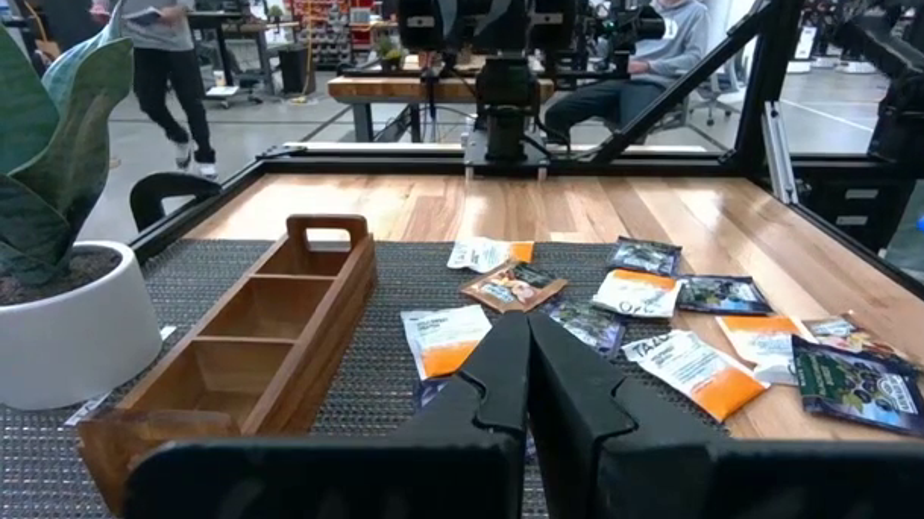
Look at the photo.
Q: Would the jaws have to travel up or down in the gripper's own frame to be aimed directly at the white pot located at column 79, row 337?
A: Go down.
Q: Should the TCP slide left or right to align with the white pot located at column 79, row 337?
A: My answer: left.
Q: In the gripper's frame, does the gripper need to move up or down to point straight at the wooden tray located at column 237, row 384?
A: Shift down.
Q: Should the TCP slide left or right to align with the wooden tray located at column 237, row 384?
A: My answer: left.
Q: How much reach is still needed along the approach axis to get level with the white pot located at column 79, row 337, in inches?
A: About 6.6 inches.
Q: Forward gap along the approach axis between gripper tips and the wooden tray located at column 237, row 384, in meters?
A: 0.166 meters more.
